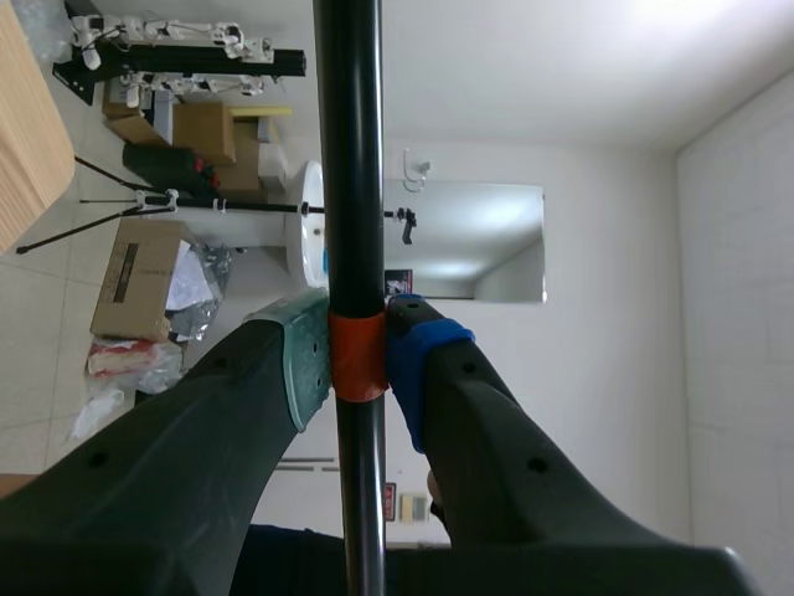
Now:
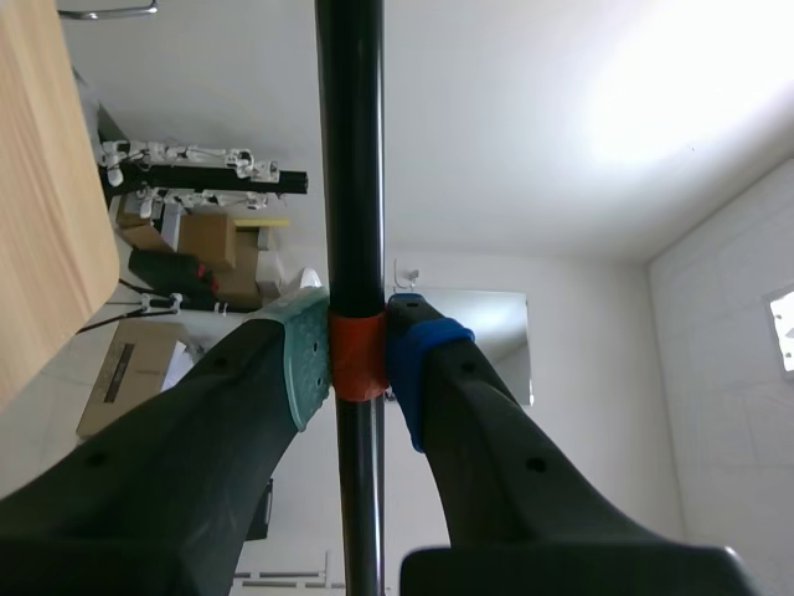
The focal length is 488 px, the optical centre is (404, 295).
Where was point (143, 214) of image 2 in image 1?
[130, 103]
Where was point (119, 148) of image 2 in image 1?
[92, 24]
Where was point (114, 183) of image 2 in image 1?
[92, 66]
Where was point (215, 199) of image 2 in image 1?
[206, 84]
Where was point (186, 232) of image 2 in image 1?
[180, 123]
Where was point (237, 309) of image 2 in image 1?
[239, 205]
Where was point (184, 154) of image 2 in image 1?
[165, 30]
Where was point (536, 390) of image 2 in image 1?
[550, 288]
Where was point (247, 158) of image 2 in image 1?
[236, 34]
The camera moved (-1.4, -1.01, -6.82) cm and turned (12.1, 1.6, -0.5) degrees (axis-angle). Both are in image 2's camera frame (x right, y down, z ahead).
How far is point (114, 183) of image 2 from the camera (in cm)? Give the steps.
In image 1: (92, 66)
Lens distortion: small
Without the rotation = (92, 66) rotated by (-12.1, -1.6, 0.5) degrees = (97, 177)
Parallax in x = 97 - 114 = -17 px
Pixels from centre = 97 - 404 = -307 px
Depth = (focal length * move right - pixels from centre * move ahead) / parallax = (488 * (-1.4) - (-307) * (-6.82)) / (-17) = (-683.2 - 2093.74) / (-17) = -2776.94 / (-17) = 163.3 cm
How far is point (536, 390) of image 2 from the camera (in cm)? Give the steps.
In image 1: (550, 288)
Lens distortion: small
Without the rotation = (550, 288) rotated by (-12.1, -1.6, 0.5) degrees = (538, 393)
Parallax in y = 393 - 390 = 3 px, too small to triangulate
Depth by eye ~ 243.8 cm
